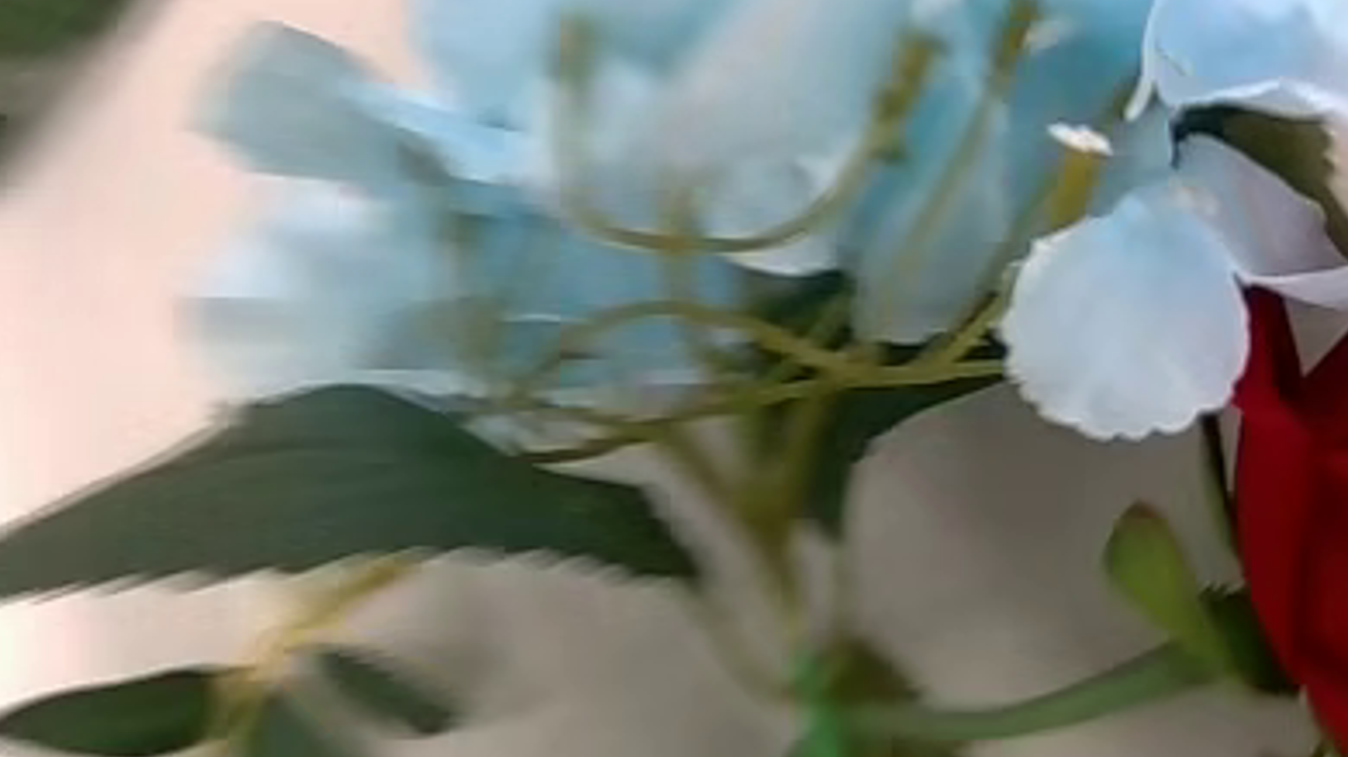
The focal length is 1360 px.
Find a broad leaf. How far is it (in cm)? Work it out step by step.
Pixel: (171, 710)
Opposite edges: (1, 746), (211, 703)
Span in pixels = sqrt((211 - 1)^2 + (746 - 703)^2) = 214 px
Real span ≈ 4.5 cm
Distance from the camera = focal length * real span / span in pixels = 1360 * 4.5 / 214 = 28.6 cm
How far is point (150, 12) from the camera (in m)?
0.34
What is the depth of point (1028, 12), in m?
0.14
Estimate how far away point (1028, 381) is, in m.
0.13
